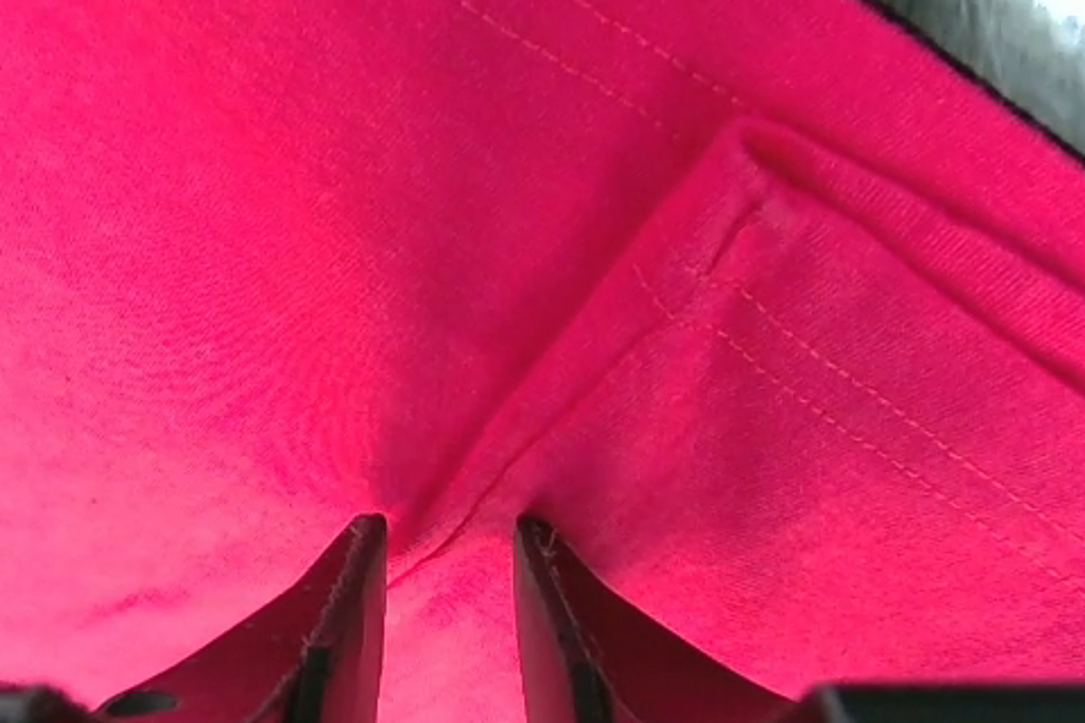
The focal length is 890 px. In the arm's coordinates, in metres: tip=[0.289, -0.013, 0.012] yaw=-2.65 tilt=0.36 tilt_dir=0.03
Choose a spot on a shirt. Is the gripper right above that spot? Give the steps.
Shirt: at (179, 211)
Going straight down, the gripper lands at: (451, 531)
Error right in the picture ≈ -0.041 m
Error up in the picture ≈ 0.053 m
Picture right, in the arm's axes = (cos(yaw), sin(yaw)) = (cos(-2.65), sin(-2.65)) = (-0.882, -0.472)
Picture up, in the arm's axes = (-sin(yaw), cos(yaw)) = (0.472, -0.882)
Move = error right × picture right + error up × picture up = -0.041 × (-0.882, -0.472) + 0.053 × (0.472, -0.882) = (0.061, -0.027) m
Target = tip + move = (0.289, -0.013) + (0.061, -0.027) = (0.350, -0.040) m
Length of the move = √(0.061² + (-0.027)²) = 0.067 m
Lined up (within 0.02 m)? 0.067 ≥ 0.02, so no
